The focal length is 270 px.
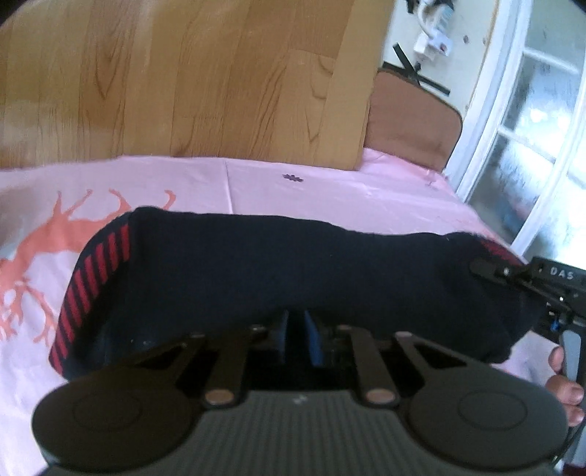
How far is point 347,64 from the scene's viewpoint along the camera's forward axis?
0.40 m

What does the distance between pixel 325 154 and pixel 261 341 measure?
1.525 ft

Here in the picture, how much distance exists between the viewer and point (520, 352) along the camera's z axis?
0.20m

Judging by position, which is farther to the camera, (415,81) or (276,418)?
(415,81)

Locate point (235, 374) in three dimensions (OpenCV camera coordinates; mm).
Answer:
(-17, 33, 66)

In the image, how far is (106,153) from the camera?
13.58 inches

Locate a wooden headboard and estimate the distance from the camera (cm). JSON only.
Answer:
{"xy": [183, 73], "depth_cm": 32.8}

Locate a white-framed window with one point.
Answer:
[531,128]

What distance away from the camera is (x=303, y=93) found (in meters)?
0.41

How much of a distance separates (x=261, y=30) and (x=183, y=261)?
396mm

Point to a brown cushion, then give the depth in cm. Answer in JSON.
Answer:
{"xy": [414, 117], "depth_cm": 51.9}

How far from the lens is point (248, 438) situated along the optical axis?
0.146ft

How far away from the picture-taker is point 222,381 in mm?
63

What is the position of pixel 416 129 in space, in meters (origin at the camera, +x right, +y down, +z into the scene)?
(0.266, -0.281, 0.539)

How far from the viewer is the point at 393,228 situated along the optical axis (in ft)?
1.16

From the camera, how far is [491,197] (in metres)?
0.60

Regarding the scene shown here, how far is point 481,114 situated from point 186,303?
2.587 ft

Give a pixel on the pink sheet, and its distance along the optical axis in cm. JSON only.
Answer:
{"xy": [330, 183], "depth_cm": 43.3}

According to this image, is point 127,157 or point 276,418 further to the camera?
point 127,157

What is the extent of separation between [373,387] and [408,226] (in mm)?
351

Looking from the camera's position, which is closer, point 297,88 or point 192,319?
point 192,319

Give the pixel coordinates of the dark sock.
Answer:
[278,267]
